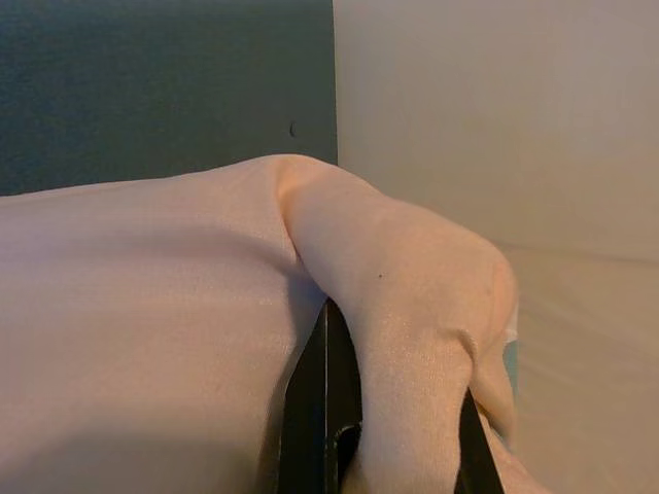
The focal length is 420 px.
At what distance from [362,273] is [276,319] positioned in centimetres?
2.9

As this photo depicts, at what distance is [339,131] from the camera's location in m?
0.871

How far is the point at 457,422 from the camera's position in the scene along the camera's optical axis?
0.061m

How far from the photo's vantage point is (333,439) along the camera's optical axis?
61 millimetres

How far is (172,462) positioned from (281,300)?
43mm

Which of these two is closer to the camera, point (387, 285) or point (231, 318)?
point (387, 285)

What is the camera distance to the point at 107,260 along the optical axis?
0.363 feet

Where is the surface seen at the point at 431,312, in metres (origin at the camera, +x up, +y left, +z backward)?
(-0.012, -0.018, -0.073)

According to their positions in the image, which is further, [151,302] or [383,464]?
[151,302]

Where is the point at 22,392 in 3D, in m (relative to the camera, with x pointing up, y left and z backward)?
(-0.031, 0.063, -0.085)

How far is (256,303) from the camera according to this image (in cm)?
10.6

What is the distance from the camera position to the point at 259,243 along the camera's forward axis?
0.110 metres

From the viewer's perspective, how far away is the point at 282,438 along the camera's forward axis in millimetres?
64

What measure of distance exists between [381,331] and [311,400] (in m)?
0.016

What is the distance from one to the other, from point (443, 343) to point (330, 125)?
752mm

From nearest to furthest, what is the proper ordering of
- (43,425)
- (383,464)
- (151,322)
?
(383,464) → (43,425) → (151,322)

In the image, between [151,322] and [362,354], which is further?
[151,322]

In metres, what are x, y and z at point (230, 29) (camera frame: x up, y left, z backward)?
(0.230, 0.108, -0.449)

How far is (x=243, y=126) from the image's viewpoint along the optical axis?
51.0 cm

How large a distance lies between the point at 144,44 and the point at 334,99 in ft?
1.520

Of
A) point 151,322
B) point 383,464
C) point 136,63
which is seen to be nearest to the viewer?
point 383,464

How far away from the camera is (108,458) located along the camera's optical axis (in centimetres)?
7.6

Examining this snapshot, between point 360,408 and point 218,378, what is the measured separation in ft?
0.122
